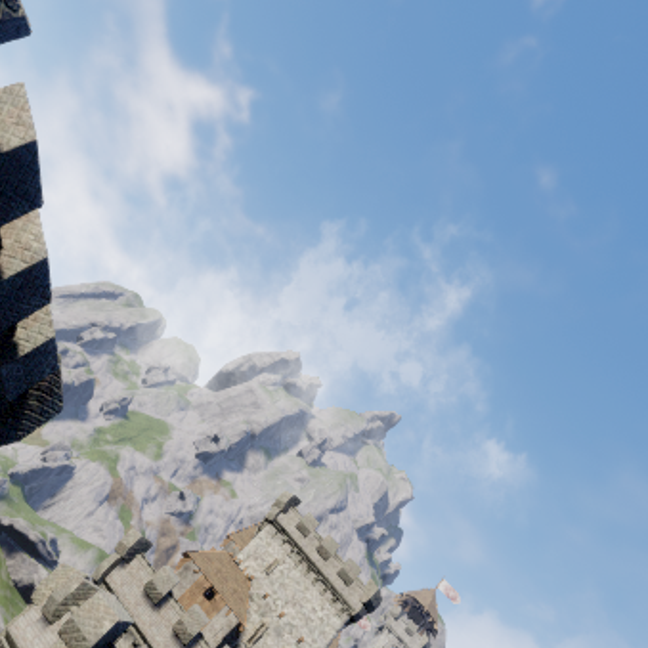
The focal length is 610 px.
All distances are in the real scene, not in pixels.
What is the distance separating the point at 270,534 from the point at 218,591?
25.0 feet

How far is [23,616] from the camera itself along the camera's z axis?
2647 cm

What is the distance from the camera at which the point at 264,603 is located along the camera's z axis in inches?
2238

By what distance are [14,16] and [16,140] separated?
186cm

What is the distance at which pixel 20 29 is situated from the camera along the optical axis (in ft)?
20.8

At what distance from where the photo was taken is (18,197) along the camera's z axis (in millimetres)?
7863

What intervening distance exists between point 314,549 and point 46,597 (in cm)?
3558

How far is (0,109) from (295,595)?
186 feet

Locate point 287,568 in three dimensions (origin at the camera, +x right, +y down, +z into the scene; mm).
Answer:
(-3963, 20841, 58871)

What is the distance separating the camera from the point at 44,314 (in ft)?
37.9

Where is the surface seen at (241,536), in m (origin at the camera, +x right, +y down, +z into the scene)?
(-9.86, 22.51, 71.82)

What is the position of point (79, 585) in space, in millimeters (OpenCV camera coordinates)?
(-9975, 10190, 25255)

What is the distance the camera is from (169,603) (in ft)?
141

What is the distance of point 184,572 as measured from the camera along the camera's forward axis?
5398cm

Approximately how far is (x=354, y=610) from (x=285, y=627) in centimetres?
615

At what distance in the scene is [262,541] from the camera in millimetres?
59326

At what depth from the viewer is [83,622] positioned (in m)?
23.1

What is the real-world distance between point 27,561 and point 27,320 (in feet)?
267
